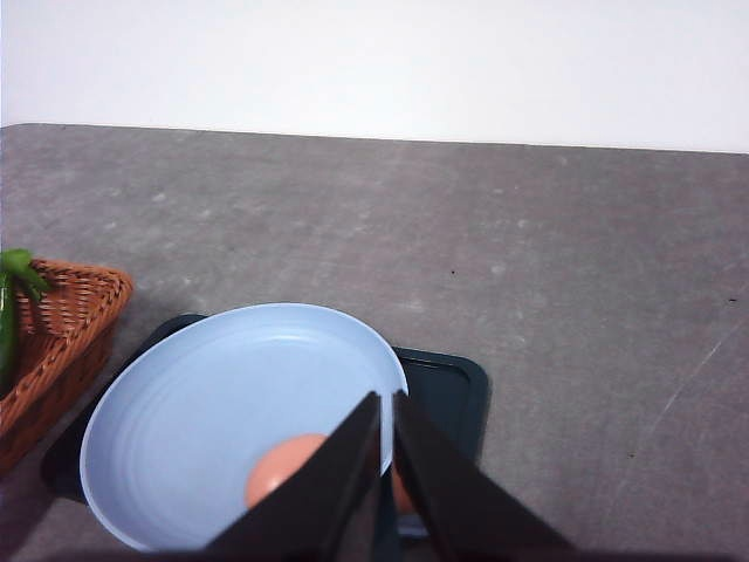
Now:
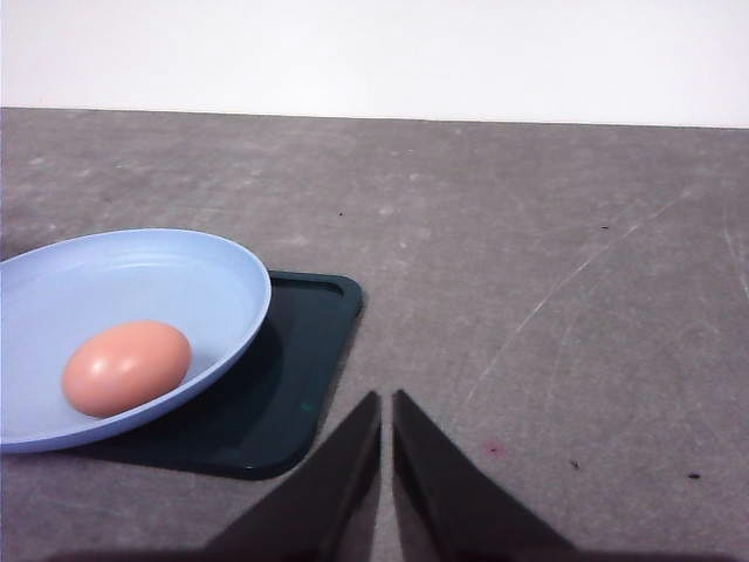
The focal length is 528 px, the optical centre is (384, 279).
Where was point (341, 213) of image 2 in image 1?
[453, 271]
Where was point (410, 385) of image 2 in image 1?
[546, 496]
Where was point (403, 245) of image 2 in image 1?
[520, 315]
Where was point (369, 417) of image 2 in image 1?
on the gripper
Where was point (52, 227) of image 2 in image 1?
[187, 281]
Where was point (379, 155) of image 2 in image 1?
[484, 193]
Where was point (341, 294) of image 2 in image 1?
[467, 380]
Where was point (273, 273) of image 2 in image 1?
[399, 352]
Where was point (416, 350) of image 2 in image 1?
[547, 453]
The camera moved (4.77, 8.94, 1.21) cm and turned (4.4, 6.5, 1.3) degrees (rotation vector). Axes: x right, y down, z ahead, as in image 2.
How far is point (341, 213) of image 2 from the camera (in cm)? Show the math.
Same point in image 1: (453, 271)
Lens distortion: small
With the camera's turn undone = (453, 271) rotated by (-4.4, -6.5, -1.3) degrees = (393, 311)
Disparity in y = 311 - 213 = 98 px
Pixels from centre = 311 - 279 = 32 px
Depth = (focal length * move down - pixels from centre * move ahead) / disparity = (528 * 8.94 - 32 * 1.21) / 98 = (4720.32 - 38.72) / 98 = 4681.6 / 98 = 47.8 cm
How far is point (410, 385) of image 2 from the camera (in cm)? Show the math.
Same point in image 1: (546, 496)
Lens distortion: small
With the camera's turn undone = (546, 496) rotated by (-4.4, -6.5, -1.3) degrees = (492, 535)
Disparity in y = 535 - 385 = 150 px
Pixels from centre = 535 - 279 = 256 px
Depth = (focal length * move down - pixels from centre * move ahead) / disparity = (528 * 8.94 - 256 * 1.21) / 150 = (4720.32 - 309.76) / 150 = 4410.56 / 150 = 29.4 cm
